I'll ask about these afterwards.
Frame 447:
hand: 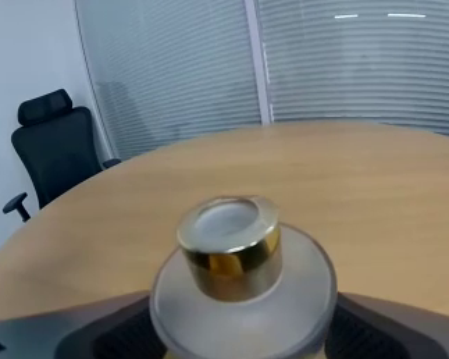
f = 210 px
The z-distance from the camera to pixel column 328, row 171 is 30.1 centimetres.
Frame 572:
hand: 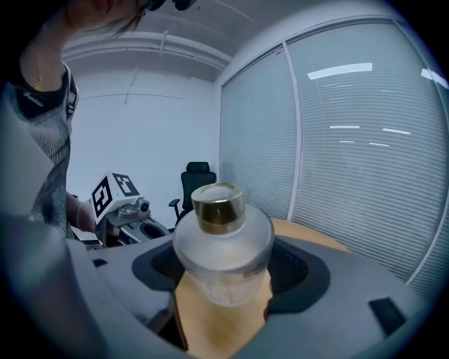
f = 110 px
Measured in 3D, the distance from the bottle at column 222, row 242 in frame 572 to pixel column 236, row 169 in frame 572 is 122.2 centimetres.
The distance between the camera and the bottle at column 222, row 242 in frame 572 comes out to 5.9 centimetres.
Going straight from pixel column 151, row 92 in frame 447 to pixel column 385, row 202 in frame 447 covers 107.0 centimetres.
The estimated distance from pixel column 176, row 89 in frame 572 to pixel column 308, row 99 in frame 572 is 175.6 centimetres.
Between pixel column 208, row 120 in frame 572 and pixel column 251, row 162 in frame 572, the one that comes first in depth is pixel column 251, row 162 in frame 572.
